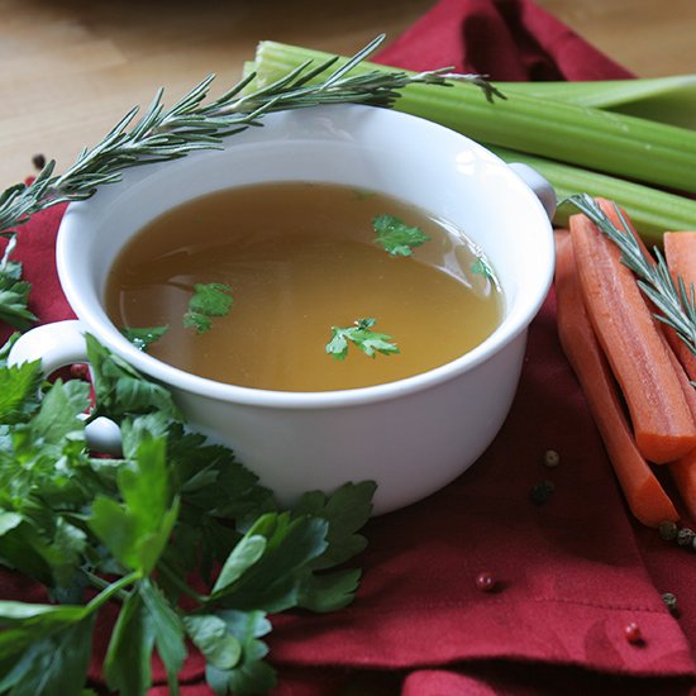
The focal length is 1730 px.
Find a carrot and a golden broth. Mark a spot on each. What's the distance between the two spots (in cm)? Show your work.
Carrot: pixel (604, 396), depth ≈ 47.2 cm
Golden broth: pixel (300, 289), depth ≈ 46.9 cm
Difference across the image ≈ 8.8 cm
Depth difference = 47.2 - 46.9 = 0.3 cm
Distance = √(difference across the image² + depth difference²) = √(8.8² + 0.3²) = 8.8 cm
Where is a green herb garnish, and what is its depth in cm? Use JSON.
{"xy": [360, 341], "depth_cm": 44.6}
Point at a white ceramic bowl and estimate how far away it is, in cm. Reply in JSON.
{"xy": [357, 418], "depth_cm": 40.5}
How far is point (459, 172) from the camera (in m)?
0.483
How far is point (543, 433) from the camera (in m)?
0.469
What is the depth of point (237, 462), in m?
0.418
